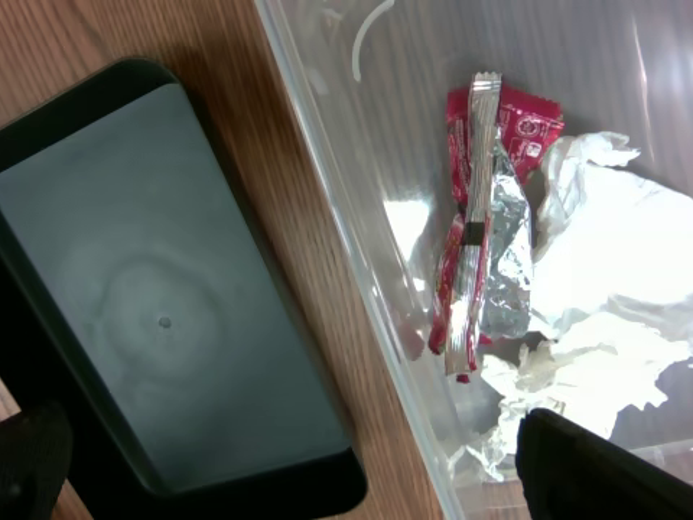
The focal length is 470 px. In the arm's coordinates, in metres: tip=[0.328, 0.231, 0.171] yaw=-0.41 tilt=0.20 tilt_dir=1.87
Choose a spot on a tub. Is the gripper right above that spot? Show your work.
Tub: pixel (381, 247)
Spot straight below the gripper: (335, 226)
Error right in the image ≈ 0.027 m
Error up in the image ≈ -0.011 m
Image right, in the arm's axes = (cos(yaw), sin(yaw)) = (cos(-0.41), sin(-0.41)) = (0.917, -0.399)
Image up, in the arm's axes = (-sin(yaw), cos(yaw)) = (0.399, 0.917)
Move = error right · image right + error up · image up = 0.027 · (0.917, -0.399) + (-0.011) · (0.399, 0.917) = (0.020, -0.021) m
Goal = tip + move = (0.328, 0.231) + (0.020, -0.021) = (0.348, 0.210) m
Length of the move = √(0.020² + (-0.021)²) = 0.029 m
Lined up (within 0.02 m)? 0.029 ≥ 0.02, so no
